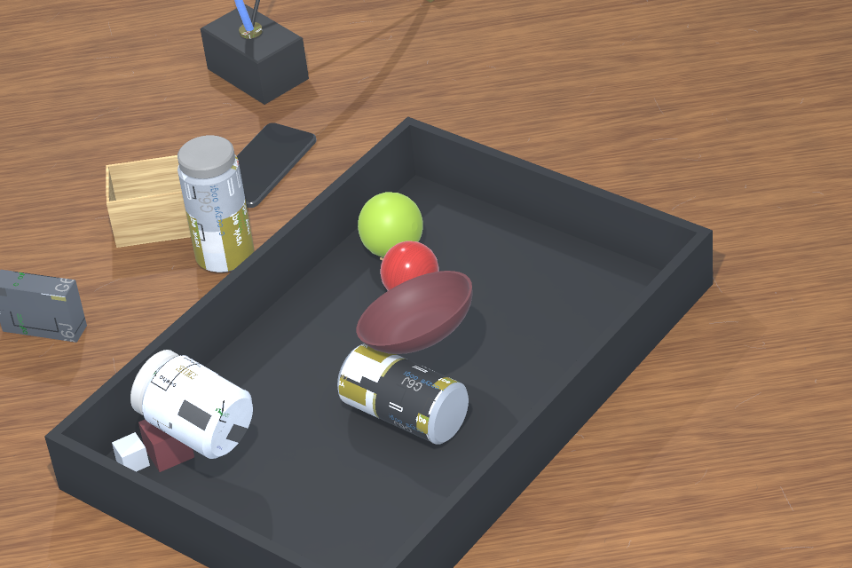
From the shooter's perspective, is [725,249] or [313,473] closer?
[313,473]

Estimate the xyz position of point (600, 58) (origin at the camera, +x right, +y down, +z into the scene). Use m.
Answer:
(0.212, -0.274, 2.765)

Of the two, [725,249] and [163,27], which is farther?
[163,27]

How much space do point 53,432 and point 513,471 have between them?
454mm

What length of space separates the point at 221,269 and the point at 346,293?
5.79 inches

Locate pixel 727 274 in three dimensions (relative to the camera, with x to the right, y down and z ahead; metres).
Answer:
(0.323, -0.010, 2.444)

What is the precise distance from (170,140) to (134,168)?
0.138 metres

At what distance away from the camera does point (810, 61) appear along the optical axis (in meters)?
2.721

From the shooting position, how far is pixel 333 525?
2212 millimetres

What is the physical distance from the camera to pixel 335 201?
2501 mm

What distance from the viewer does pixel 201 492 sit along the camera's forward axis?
89.09 inches

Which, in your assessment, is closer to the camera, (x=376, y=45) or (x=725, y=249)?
(x=725, y=249)

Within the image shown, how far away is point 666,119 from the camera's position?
266.1 centimetres

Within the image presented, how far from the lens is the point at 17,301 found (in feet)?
7.999

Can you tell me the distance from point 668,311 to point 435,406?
0.288 m

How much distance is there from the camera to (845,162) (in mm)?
2570

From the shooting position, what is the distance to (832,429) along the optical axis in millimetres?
2256
